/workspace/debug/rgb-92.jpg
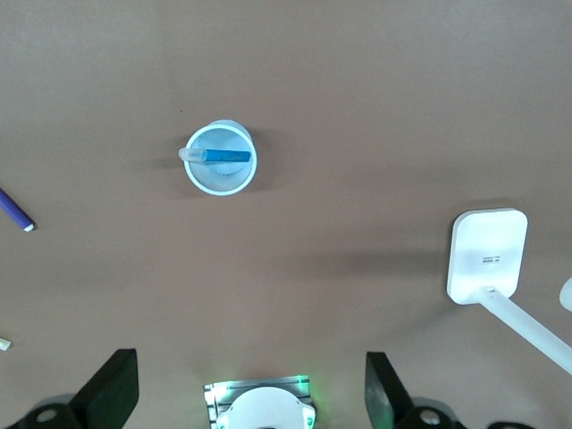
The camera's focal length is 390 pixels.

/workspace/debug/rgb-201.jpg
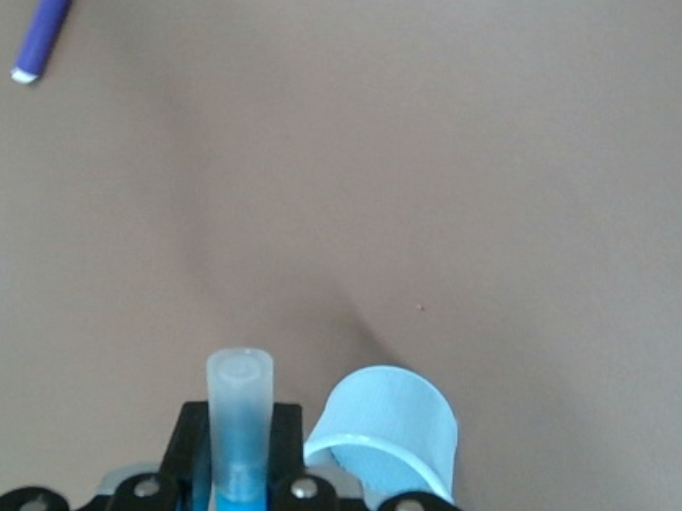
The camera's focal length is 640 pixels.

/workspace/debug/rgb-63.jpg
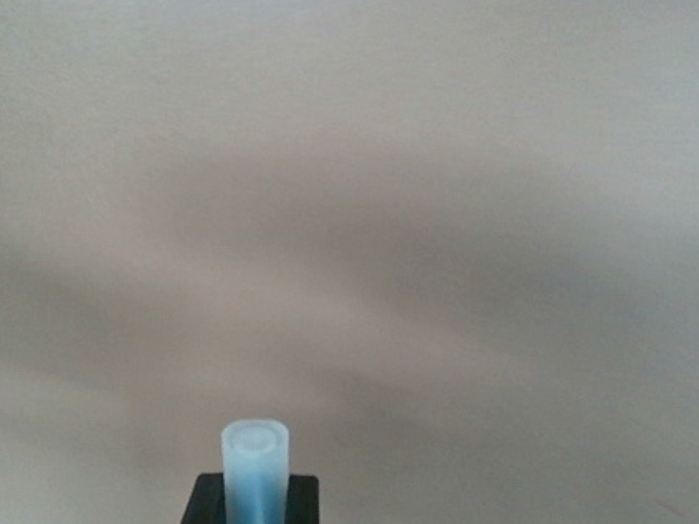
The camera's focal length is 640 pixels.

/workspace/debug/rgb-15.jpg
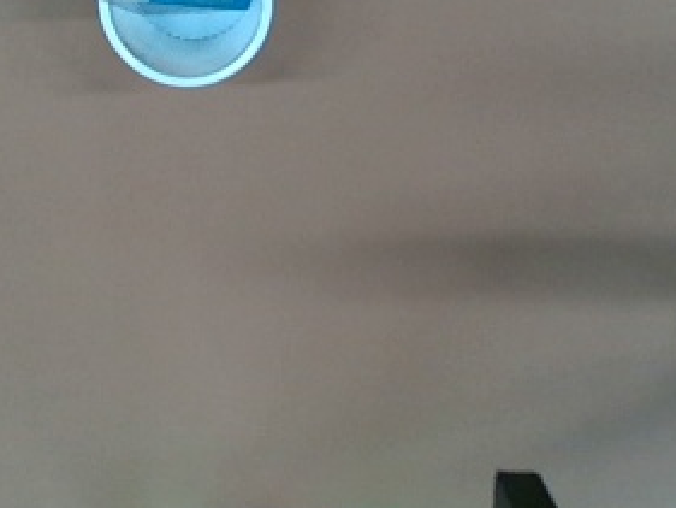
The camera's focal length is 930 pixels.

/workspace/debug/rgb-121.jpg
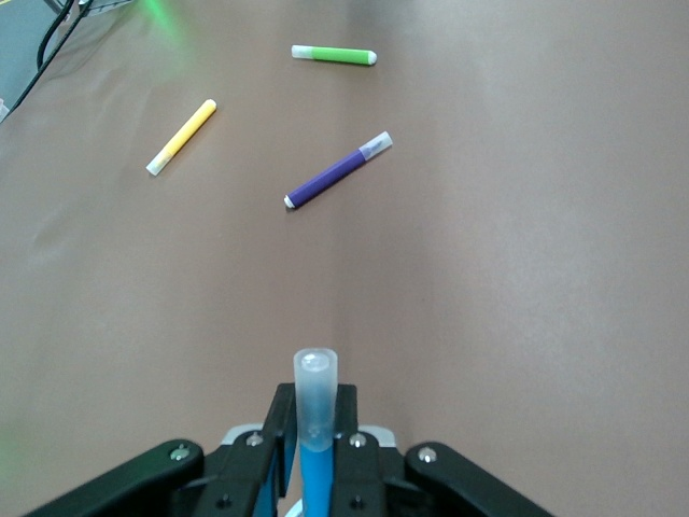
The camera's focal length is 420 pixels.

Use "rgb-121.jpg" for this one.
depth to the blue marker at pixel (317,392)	14.5 cm.
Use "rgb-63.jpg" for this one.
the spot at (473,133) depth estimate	20.4 cm.
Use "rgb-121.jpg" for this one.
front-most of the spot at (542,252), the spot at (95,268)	The spot at (542,252).
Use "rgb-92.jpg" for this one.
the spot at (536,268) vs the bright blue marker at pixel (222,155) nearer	The bright blue marker at pixel (222,155).
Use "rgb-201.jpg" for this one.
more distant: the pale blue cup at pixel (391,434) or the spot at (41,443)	The spot at (41,443).
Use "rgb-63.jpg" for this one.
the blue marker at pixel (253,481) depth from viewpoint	14.3 cm.
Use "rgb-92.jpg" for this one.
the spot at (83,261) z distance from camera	61.7 cm.
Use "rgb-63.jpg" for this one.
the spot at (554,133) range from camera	20.5 cm.
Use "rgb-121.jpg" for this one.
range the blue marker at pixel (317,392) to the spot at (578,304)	25.6 cm.
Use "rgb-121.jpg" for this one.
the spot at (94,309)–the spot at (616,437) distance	51.2 cm.
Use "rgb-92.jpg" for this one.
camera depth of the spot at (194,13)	51.6 cm.
